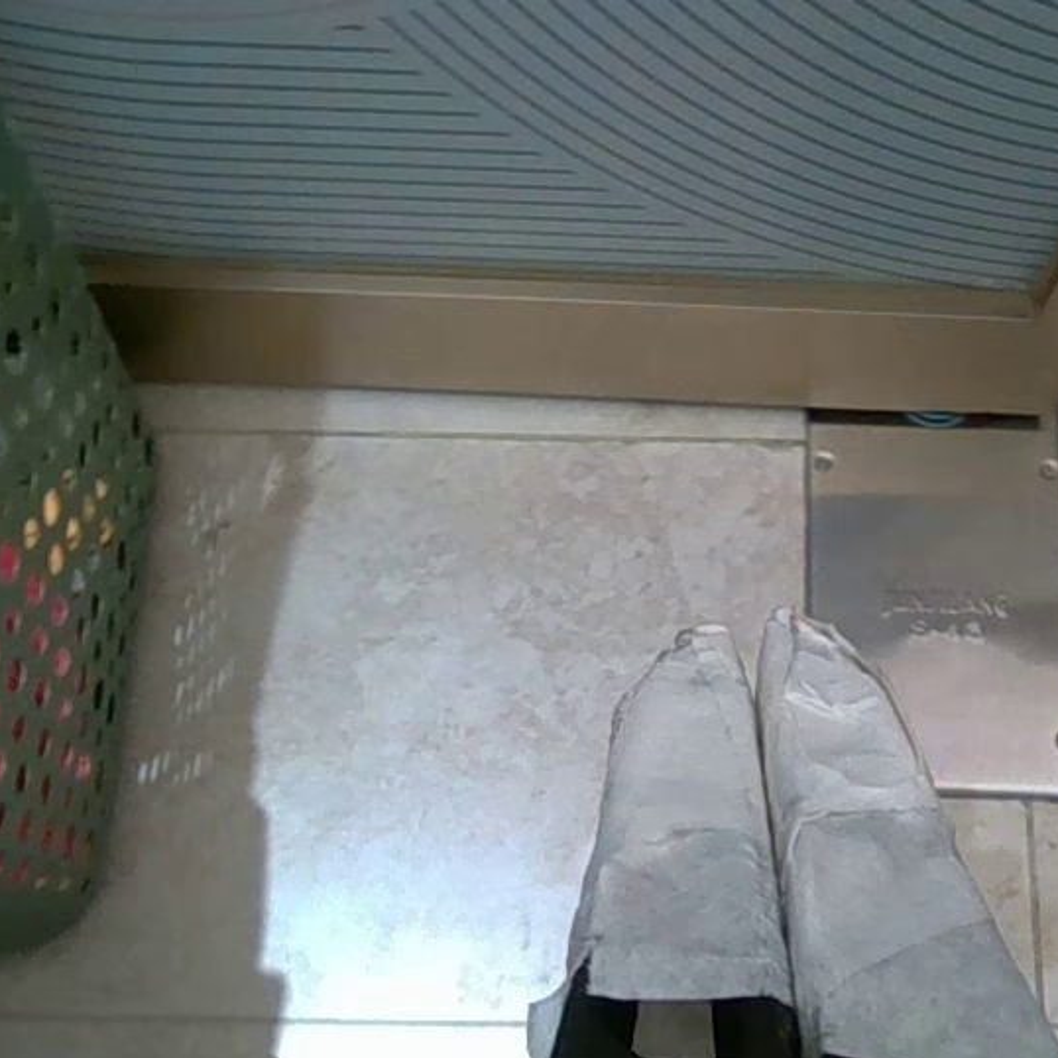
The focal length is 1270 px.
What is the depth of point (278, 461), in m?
0.718
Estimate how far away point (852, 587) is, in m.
0.711
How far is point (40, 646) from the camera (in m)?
0.577
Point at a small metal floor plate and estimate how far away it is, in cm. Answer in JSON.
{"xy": [948, 592], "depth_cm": 71.1}
